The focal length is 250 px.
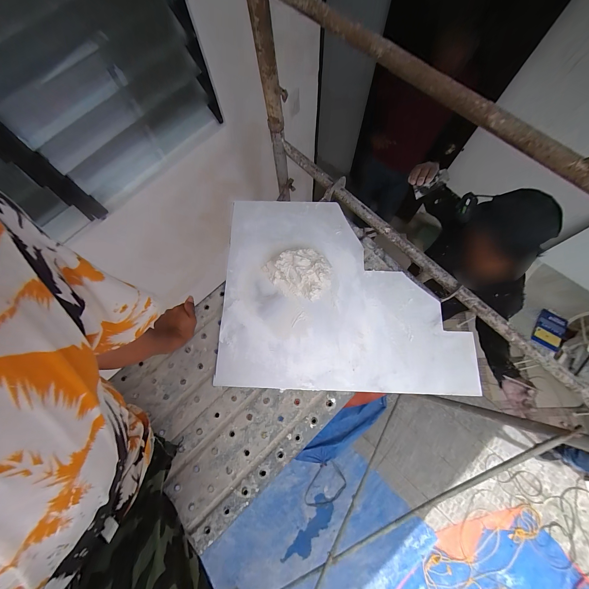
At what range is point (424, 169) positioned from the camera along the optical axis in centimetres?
89.5

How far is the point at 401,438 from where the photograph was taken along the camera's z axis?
7.589 feet

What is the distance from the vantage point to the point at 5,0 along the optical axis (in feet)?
1.606

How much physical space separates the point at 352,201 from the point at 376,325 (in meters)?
0.369

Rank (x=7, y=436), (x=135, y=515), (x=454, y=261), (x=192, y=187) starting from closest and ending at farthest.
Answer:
(x=7, y=436)
(x=135, y=515)
(x=454, y=261)
(x=192, y=187)

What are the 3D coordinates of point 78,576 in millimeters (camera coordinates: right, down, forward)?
(-232, 302, 272)

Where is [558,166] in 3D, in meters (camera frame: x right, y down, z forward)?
(0.335, -0.162, 0.322)

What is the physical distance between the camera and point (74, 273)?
17.9cm

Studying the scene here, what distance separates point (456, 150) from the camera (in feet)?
6.975

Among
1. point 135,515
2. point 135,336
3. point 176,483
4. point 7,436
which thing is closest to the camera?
point 7,436

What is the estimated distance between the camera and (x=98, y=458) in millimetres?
203

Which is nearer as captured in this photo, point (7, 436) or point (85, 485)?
point (7, 436)

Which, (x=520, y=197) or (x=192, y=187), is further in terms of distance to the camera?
(x=192, y=187)

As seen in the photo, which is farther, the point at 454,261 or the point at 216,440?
the point at 454,261

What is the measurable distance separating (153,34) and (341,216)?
0.827 m

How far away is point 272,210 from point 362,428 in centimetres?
223.2

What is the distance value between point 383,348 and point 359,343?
0.058 meters

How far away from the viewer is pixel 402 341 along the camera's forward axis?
60.3 centimetres

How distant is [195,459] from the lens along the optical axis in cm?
55.5

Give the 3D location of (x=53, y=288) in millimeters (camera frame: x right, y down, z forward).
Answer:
(-139, -3, 146)

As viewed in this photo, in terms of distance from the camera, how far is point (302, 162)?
783mm

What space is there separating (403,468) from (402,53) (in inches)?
109.57

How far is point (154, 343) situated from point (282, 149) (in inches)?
27.29
